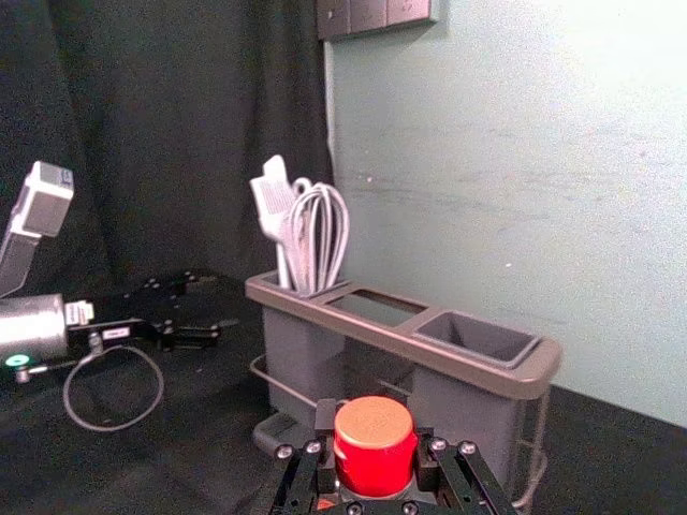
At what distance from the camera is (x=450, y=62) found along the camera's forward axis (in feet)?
2.513

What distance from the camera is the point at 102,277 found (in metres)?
0.778

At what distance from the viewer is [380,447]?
127 millimetres

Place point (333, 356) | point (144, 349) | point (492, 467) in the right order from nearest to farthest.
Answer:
1. point (492, 467)
2. point (333, 356)
3. point (144, 349)

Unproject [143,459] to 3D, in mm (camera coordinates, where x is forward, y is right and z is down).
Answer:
(375, -178, 180)

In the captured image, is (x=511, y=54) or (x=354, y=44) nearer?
(x=511, y=54)

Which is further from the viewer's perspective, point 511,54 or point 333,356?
point 511,54

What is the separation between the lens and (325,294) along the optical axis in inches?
12.75

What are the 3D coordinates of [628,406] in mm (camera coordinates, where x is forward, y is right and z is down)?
(720, 492, 254)

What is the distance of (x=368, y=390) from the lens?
486mm

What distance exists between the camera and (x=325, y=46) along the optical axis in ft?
2.970

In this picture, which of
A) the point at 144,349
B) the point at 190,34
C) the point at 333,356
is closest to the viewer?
the point at 333,356

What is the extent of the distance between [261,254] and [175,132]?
32.1 centimetres

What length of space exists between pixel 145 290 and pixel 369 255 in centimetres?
62.2

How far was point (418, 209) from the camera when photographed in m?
0.882

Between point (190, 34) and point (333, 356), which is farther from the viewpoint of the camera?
point (190, 34)

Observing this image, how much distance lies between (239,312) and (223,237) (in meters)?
0.285

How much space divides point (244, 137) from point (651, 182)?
729 mm

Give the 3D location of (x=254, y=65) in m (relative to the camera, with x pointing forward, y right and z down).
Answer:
(0.857, -0.179, -0.393)

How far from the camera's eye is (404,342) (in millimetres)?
254

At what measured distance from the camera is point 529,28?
2.214 feet

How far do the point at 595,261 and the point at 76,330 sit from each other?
73.5 centimetres

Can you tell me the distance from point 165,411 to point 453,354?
1.105 ft
